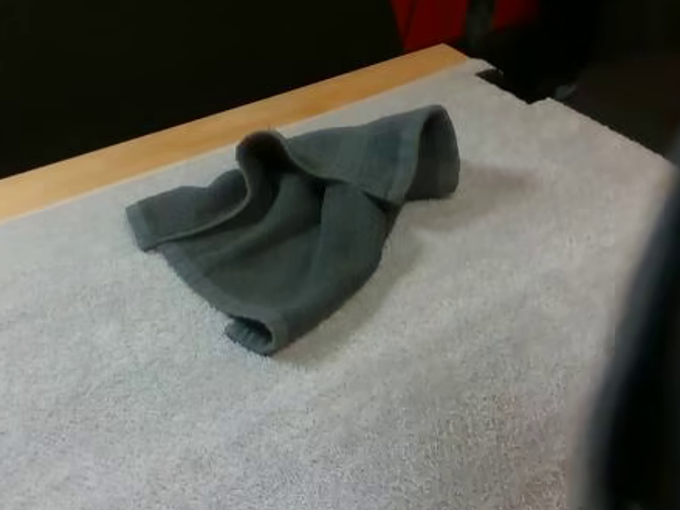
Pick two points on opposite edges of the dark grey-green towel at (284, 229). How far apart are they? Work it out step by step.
Physical size ≈ 22.5 cm
Opposite edges: (190, 286), (452, 130)
Apparent size = √((452 − 190)² + (286 − 130)²) = 305 px
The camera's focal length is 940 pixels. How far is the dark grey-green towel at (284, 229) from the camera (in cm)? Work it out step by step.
Distance = focal length × physical size / apparent size = 940 × 22.5 / 305 = 69.3 cm
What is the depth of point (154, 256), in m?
0.649
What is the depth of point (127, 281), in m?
0.628
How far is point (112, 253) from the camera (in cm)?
65.1
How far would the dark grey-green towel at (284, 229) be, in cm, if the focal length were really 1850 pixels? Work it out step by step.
Distance = focal length × physical size / apparent size = 1850 × 22.5 / 305 = 136.5 cm
